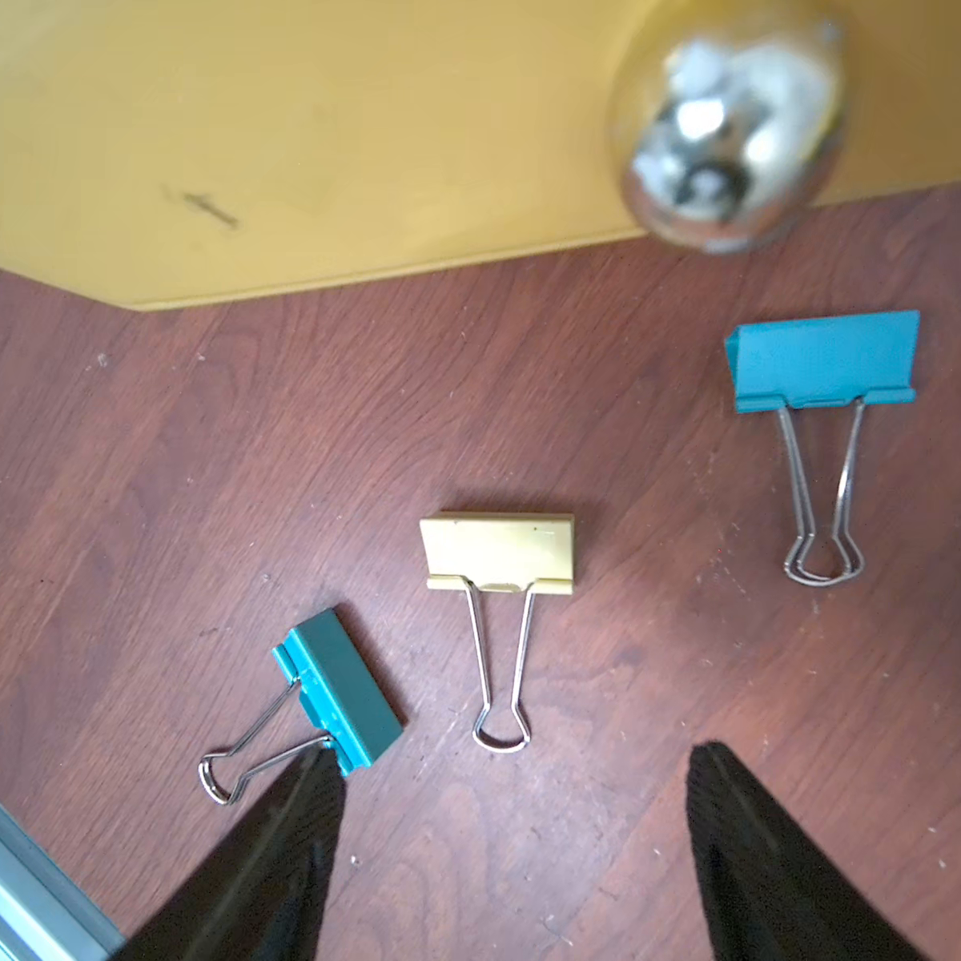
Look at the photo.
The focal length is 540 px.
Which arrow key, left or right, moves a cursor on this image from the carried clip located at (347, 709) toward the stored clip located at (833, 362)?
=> Right.
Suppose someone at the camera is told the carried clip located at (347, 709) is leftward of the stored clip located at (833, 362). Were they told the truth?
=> Yes.
